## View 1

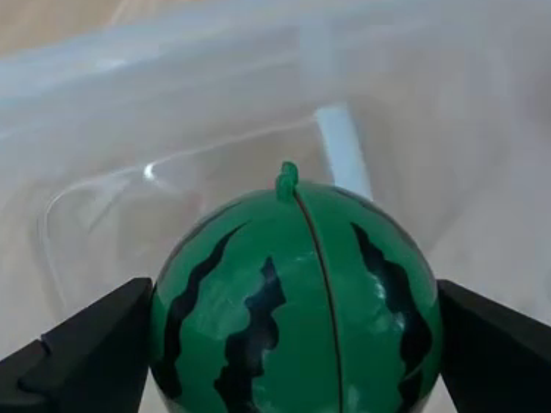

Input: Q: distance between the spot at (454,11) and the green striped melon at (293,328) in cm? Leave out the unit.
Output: 14.5
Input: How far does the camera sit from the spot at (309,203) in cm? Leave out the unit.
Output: 9.1
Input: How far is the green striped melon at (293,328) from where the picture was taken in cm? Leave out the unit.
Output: 7.9
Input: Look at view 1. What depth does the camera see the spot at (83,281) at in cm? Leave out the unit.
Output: 17.4
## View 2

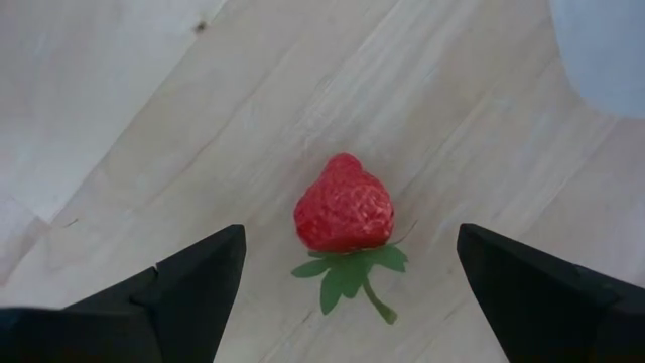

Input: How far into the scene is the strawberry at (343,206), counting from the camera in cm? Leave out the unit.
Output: 9.8
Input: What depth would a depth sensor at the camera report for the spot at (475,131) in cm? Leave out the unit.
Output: 12.1
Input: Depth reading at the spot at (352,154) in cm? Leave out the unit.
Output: 12.0
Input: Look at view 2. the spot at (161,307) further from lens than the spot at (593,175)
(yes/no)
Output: no
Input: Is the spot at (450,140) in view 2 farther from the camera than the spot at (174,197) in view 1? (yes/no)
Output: no
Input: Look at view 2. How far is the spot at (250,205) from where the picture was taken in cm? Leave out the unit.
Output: 12.1
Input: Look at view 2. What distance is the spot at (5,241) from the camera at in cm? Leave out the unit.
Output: 12.0
